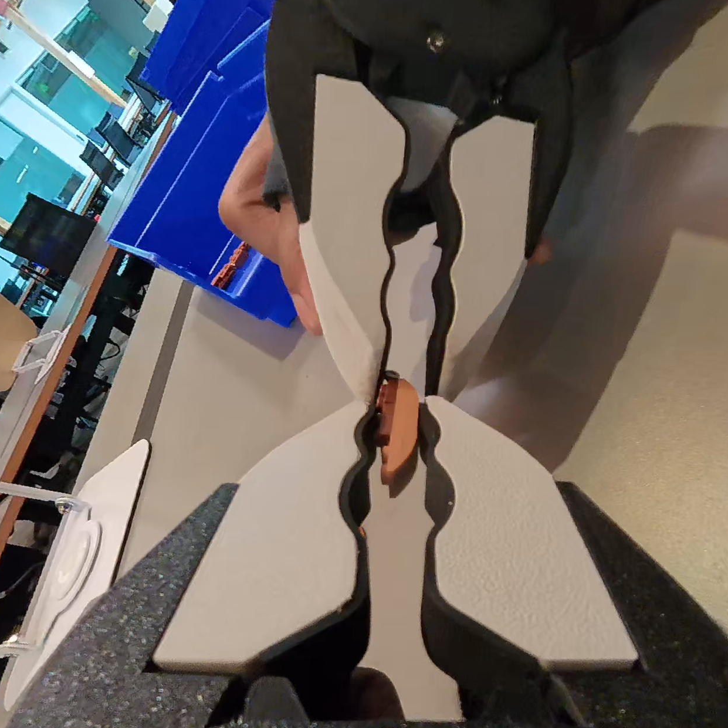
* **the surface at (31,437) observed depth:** 1578 mm
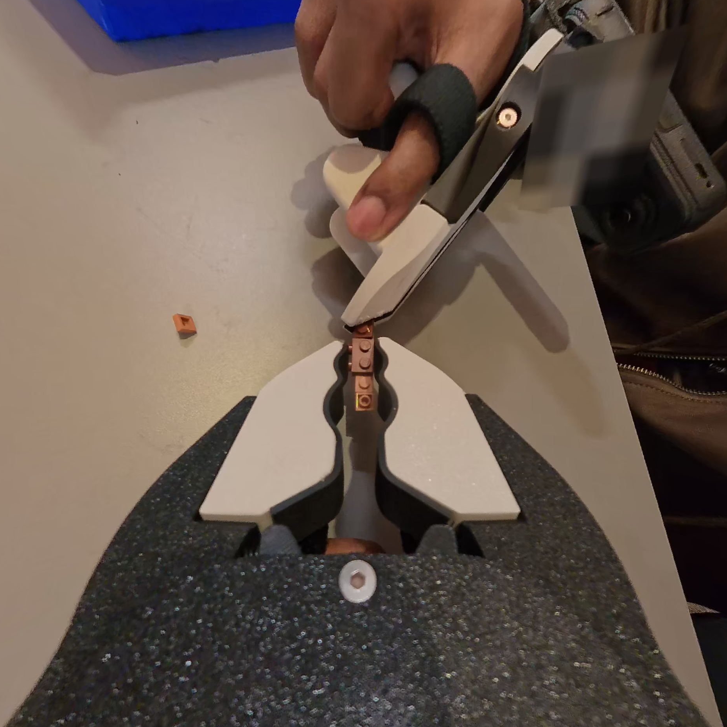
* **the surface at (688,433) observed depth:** 209 mm
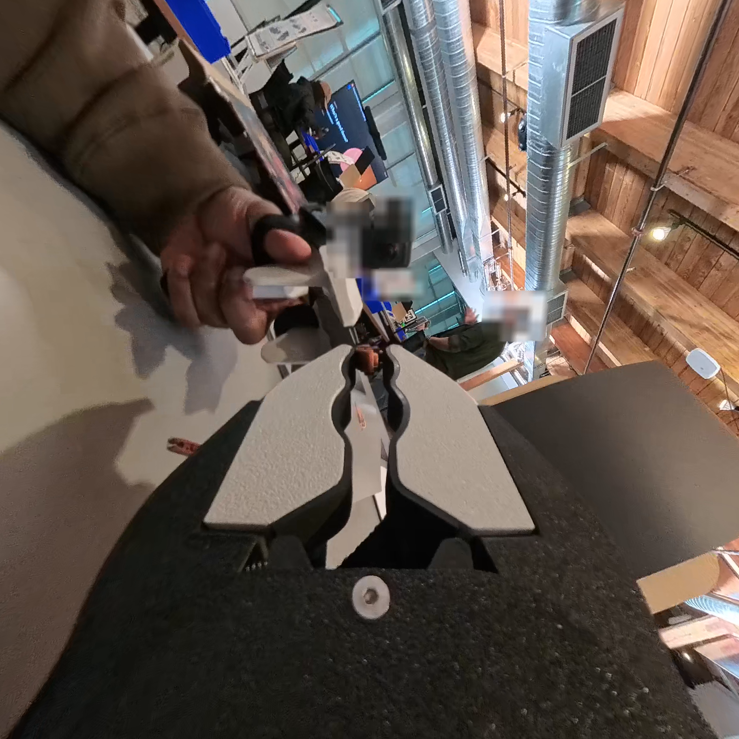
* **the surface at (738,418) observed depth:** 3224 mm
